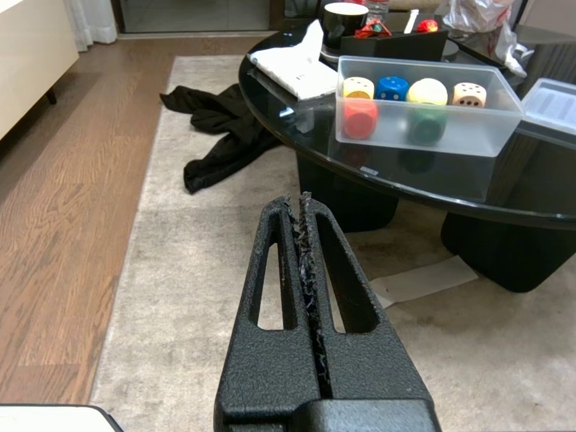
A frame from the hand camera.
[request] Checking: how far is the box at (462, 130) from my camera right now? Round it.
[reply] About 0.57 meters
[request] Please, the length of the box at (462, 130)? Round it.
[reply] About 0.25 meters
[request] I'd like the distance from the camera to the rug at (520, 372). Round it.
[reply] About 0.78 meters
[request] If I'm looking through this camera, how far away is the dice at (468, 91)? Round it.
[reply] About 0.64 meters
